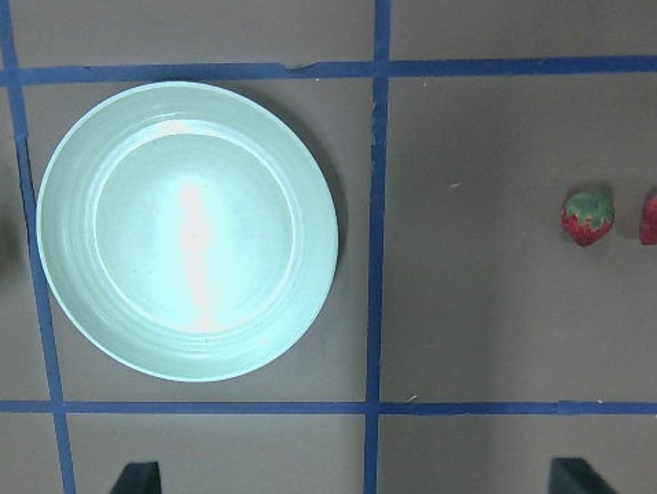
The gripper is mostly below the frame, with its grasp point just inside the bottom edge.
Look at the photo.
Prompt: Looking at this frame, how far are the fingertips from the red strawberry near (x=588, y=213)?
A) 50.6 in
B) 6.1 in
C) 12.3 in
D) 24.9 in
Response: C)

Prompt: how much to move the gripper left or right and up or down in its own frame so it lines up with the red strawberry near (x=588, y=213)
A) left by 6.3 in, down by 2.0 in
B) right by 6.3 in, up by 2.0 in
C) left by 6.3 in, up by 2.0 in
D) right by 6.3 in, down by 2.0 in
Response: B)

